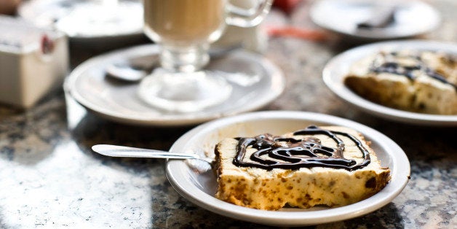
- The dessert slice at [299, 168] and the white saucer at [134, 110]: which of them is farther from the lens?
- The white saucer.
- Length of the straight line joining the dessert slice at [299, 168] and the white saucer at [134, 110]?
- ~7.6 in.
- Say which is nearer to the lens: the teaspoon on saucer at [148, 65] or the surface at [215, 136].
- The surface at [215, 136].
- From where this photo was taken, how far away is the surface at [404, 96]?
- ~28.0 in.
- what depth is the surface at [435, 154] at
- ~26.3 in.
